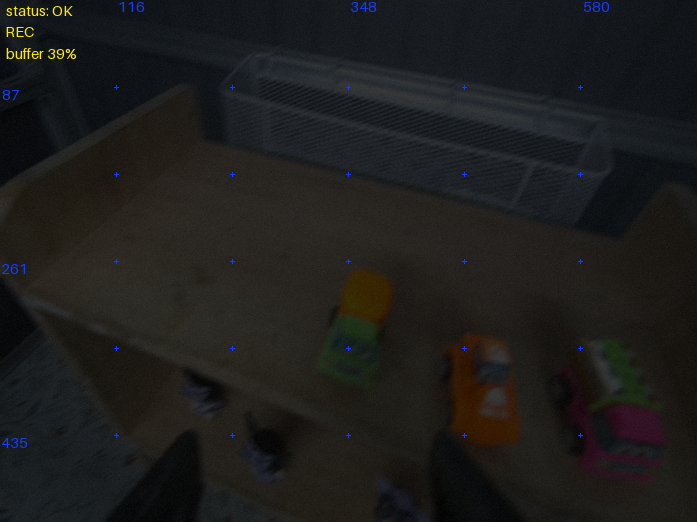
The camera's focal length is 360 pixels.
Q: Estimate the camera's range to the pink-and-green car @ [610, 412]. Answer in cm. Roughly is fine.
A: ~15 cm
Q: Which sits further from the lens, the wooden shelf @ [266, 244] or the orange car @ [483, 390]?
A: the wooden shelf
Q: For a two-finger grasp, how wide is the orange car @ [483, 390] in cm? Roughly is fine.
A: ~3 cm
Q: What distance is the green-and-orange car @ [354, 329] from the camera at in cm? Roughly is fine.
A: ~18 cm
